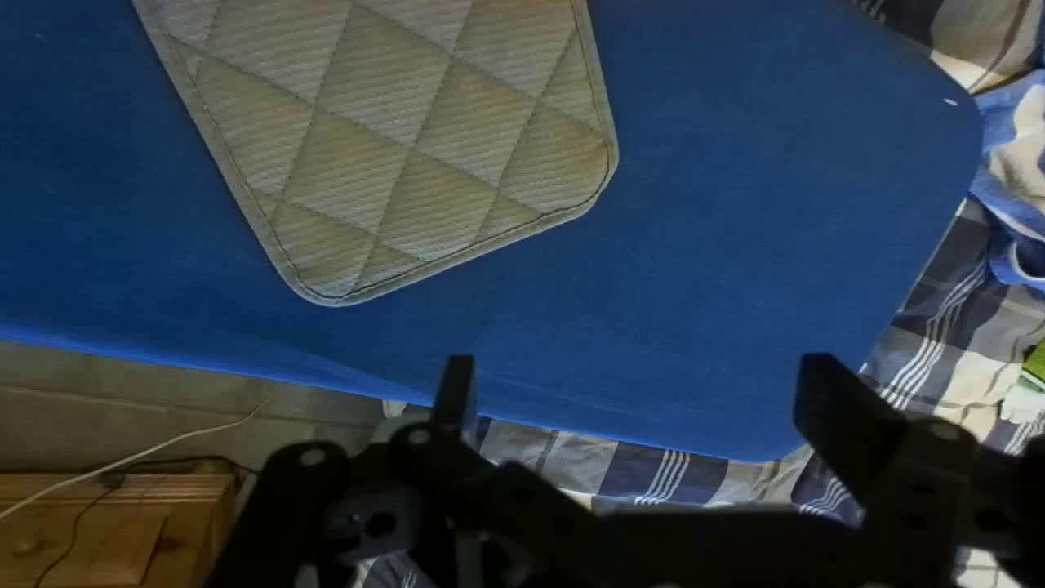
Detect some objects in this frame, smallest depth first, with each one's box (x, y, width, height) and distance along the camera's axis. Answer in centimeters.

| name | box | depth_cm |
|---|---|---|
| beige quilted pot holder | [135, 0, 482, 305] | 32.6 |
| wooden cabinet | [0, 474, 235, 114] | 123.9 |

